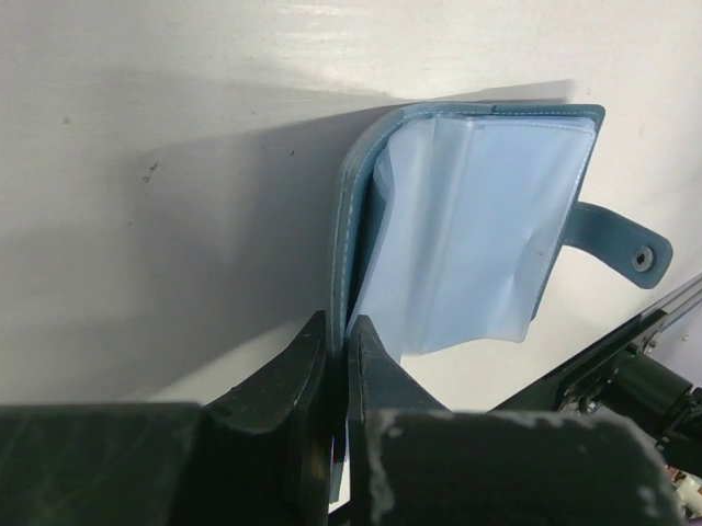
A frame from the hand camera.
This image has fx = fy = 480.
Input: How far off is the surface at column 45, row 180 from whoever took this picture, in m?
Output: Approximately 0.096 meters.
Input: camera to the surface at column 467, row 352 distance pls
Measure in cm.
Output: Approximately 25.1 centimeters.
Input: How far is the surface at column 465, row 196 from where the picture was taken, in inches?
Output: Approximately 6.5 inches.
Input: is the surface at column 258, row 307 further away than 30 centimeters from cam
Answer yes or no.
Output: No.
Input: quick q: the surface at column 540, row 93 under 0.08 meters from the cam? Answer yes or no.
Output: No.
